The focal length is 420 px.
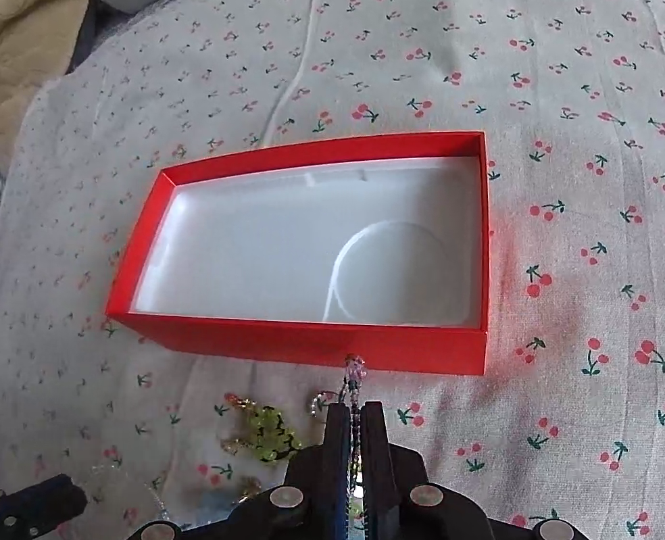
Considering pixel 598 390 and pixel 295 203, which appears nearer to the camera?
pixel 598 390

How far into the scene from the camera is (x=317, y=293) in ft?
0.587

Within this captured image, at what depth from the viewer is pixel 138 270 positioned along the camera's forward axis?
20.9 cm

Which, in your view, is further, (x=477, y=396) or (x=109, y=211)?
(x=109, y=211)

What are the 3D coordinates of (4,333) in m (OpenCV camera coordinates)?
(-0.338, 0.055, 0.326)

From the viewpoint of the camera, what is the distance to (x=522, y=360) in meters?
0.166

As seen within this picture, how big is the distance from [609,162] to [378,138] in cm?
13.0

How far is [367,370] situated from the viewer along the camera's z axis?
0.623 ft

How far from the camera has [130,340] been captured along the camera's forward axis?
24.2cm

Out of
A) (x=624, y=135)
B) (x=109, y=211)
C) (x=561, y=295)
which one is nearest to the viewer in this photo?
(x=561, y=295)

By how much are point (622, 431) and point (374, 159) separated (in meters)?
0.165

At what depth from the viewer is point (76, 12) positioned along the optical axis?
0.595 metres

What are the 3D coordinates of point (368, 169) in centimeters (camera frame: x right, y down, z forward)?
(1.7, -4.7, 19.2)

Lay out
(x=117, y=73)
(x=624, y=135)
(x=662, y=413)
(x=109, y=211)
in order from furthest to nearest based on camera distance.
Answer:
1. (x=117, y=73)
2. (x=109, y=211)
3. (x=624, y=135)
4. (x=662, y=413)

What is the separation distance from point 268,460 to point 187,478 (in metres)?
0.050

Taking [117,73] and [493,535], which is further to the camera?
[117,73]

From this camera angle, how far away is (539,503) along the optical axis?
0.430 feet

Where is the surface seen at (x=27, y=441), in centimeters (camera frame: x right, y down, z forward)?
(-24.6, 12.7, 24.4)

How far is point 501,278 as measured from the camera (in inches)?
7.43

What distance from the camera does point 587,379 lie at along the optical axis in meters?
0.148

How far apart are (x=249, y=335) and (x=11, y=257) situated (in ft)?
1.385

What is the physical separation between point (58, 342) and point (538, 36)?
433mm

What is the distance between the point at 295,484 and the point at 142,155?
33.8cm
